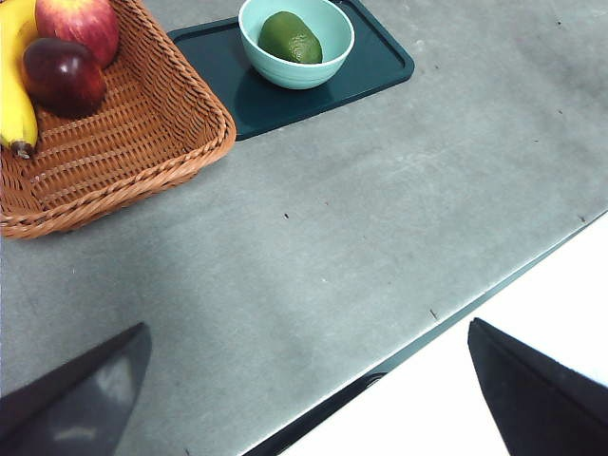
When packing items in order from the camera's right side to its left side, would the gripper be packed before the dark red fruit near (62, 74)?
yes
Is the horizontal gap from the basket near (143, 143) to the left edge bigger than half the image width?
no
